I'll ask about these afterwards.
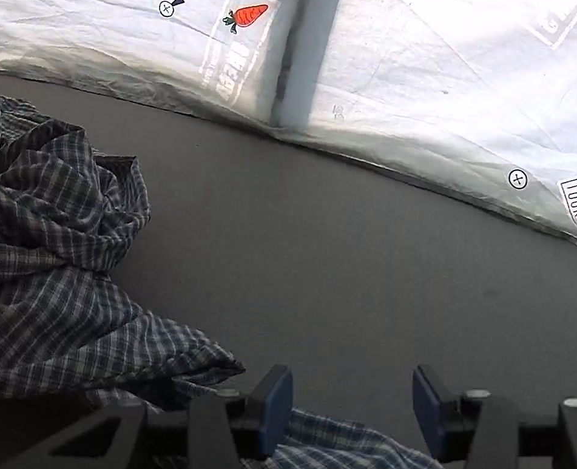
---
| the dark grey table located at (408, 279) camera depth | 44.6 centimeters. |
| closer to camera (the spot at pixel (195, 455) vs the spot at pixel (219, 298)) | The spot at pixel (195, 455). |
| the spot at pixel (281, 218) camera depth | 49.3 centimeters. |
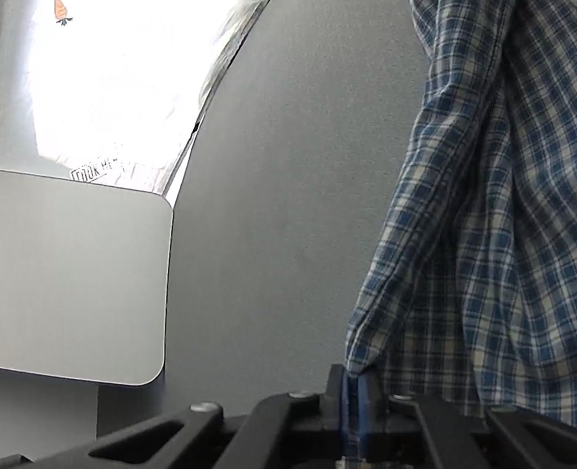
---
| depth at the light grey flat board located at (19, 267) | 68.3 centimeters. |
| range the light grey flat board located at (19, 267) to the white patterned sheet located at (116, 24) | 43.8 centimeters. |
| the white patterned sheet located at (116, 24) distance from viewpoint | 68.5 centimeters. |
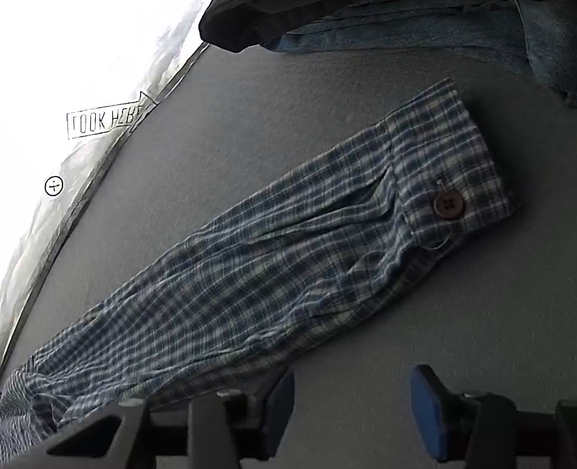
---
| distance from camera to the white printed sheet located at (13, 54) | 45.0 centimeters. |
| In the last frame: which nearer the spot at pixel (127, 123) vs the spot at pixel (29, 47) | The spot at pixel (29, 47). |
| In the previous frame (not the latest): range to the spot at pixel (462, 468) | 6.1 centimeters. |
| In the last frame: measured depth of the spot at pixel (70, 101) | 52.3 centimeters. |
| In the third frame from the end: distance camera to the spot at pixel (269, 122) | 64.9 centimeters. |
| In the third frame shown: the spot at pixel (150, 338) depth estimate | 31.6 centimeters. |
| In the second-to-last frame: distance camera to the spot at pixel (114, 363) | 66.1 centimeters. |
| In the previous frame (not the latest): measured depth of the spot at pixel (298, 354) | 32.1 centimeters. |
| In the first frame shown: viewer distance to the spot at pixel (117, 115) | 63.5 centimeters. |
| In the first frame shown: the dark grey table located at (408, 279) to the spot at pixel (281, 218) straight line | 15.0 centimeters. |
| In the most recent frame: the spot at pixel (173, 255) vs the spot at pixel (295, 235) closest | The spot at pixel (295, 235). |
